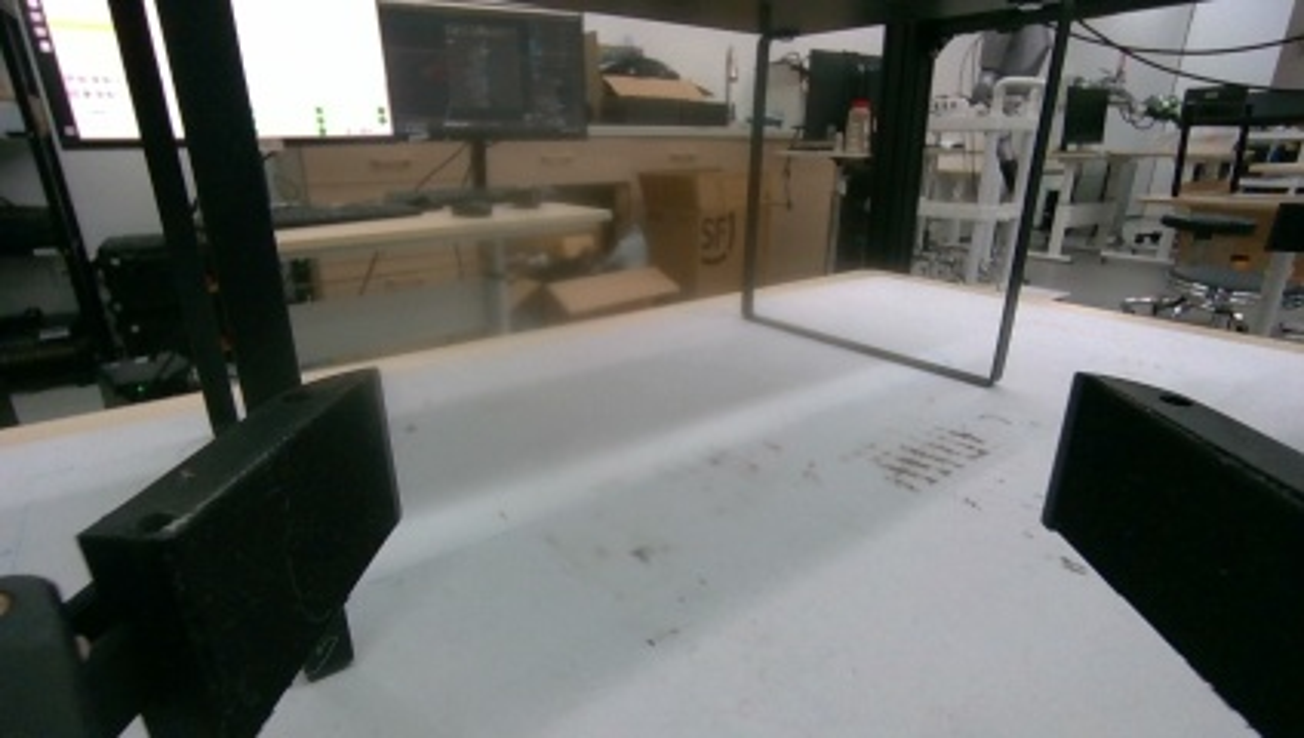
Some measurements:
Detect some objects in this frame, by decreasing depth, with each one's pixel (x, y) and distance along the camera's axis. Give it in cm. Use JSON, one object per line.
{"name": "white table", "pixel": [1105, 216], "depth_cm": 464.8}
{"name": "computer monitor", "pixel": [1084, 121], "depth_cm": 440.6}
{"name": "cardboard box", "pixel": [625, 99], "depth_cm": 283.1}
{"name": "computer monitor", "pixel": [834, 81], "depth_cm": 280.8}
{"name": "plastic bottle", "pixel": [859, 115], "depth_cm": 274.2}
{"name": "cardboard box", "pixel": [693, 226], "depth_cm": 259.5}
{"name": "cardboard box", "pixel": [641, 287], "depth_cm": 249.0}
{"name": "computer monitor", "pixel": [505, 72], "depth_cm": 165.4}
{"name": "computer monitor", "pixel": [315, 69], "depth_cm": 140.2}
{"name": "black metal frame", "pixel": [908, 44], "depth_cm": 134.3}
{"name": "white table", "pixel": [438, 229], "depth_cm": 128.8}
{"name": "white table", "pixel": [693, 518], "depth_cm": 25.1}

